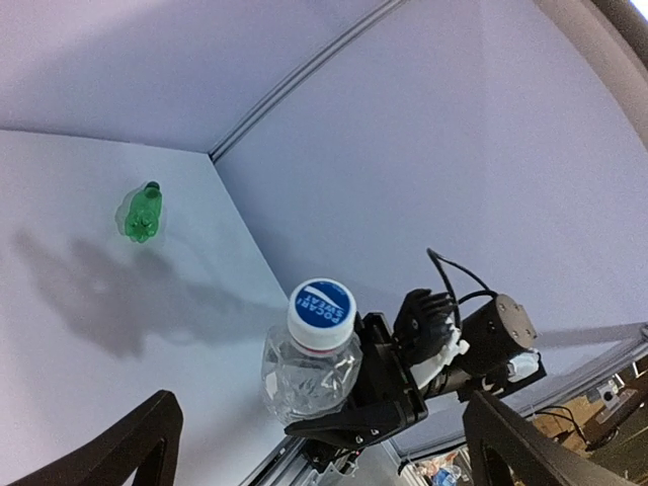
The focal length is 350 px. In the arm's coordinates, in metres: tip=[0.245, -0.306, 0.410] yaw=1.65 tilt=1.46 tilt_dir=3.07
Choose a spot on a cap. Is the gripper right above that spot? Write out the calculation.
Cap: at (322, 308)
Where the gripper would land: (35, 462)
Gap right in the picture ≈ 0.009 m
Gap up in the picture ≈ 0.056 m
Picture right, in the arm's axes = (cos(yaw), sin(yaw)) = (cos(1.65), sin(1.65)) = (-0.079, 0.997)
Picture up, in the arm's axes = (-sin(yaw), cos(yaw)) = (-0.997, -0.079)
Move = gap right × picture right + gap up × picture up = 0.009 × (-0.079, 0.997) + 0.056 × (-0.997, -0.079) = (-0.057, 0.005) m
New position = tip + move = (0.245, -0.306) + (-0.057, 0.005) = (0.188, -0.301) m
Length of the move = √((-0.057)² + 0.005²) = 0.057 m
Lined up (within 0.02 m)? 0.057 ≥ 0.02, so no
